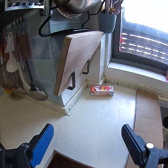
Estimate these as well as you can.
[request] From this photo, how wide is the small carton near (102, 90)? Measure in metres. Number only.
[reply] 0.069
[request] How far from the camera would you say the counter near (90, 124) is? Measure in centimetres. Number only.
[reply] 47.7
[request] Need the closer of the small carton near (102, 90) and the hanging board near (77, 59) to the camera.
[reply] hanging board
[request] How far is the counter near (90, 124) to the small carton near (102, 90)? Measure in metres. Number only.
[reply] 0.240
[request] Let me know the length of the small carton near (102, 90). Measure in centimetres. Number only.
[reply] 15.3
